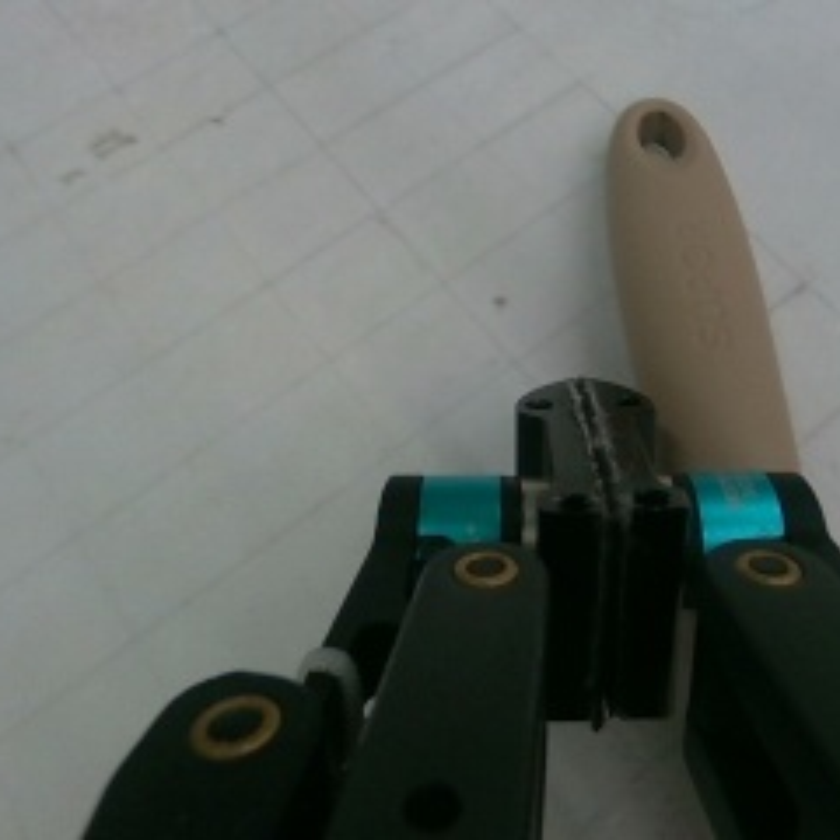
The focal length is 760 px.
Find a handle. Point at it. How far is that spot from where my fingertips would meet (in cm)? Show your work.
Where the fingertips would meet: at (560, 463), depth ≈ 11.2 cm
Handle: at (705, 358), depth ≈ 11.6 cm
Forward = object depth − fingertip depth = 11.6 − 11.2 = 0.4 cm
Right of the fingertips ≈ 2.2 cm
Down from the fingertips ≈ -1.6 cm
Distance = √(forward² + right² + down²) = √(0.4² + 2.2² + (-1.6)²) = 2.7 cm
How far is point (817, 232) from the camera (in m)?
0.133
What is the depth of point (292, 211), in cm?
13.6
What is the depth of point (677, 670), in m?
0.080
